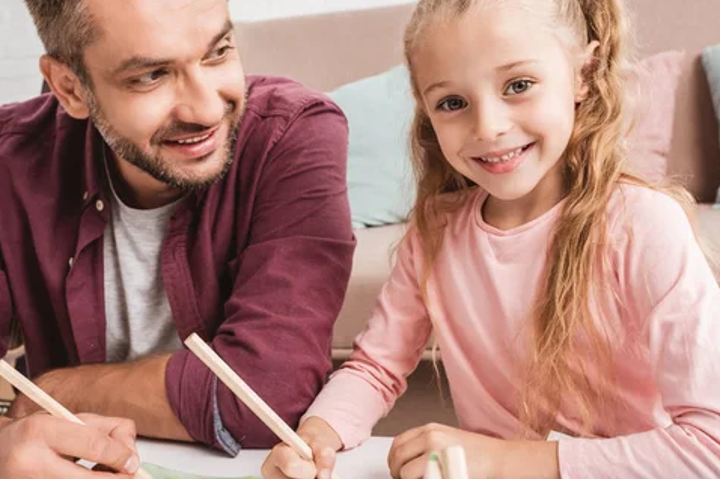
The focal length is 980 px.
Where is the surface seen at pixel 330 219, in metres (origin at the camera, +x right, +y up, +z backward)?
(-0.04, 0.02, -1.19)

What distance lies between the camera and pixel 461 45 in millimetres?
925

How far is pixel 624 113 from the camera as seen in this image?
1.02m

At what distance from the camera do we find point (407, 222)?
3.64ft

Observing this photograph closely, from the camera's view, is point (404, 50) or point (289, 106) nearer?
point (404, 50)

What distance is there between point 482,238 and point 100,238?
519mm

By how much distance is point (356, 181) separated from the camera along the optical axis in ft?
7.61

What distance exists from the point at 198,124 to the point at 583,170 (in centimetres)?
46

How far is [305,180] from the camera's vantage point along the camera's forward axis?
1218 mm

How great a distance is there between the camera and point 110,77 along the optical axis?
118 centimetres

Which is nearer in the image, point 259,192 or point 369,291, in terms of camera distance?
point 259,192

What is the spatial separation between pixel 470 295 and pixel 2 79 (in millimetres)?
3283

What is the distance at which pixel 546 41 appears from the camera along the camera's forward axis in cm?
94

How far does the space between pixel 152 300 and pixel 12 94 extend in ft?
9.49

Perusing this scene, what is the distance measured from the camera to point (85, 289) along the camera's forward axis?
124 centimetres

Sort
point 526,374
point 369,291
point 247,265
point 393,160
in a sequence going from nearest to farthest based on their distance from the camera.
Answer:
point 526,374 → point 247,265 → point 369,291 → point 393,160

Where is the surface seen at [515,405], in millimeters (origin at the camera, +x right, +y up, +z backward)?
(161, -172, -1014)

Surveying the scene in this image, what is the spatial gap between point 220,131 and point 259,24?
62.1 inches

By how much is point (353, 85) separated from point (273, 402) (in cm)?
148

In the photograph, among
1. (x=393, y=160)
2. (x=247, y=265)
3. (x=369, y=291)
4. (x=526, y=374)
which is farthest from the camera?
(x=393, y=160)

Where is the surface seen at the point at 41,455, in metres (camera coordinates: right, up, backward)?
(-0.28, -0.19, -0.87)

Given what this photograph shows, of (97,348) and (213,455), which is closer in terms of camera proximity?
(213,455)

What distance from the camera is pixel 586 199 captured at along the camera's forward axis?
3.06ft
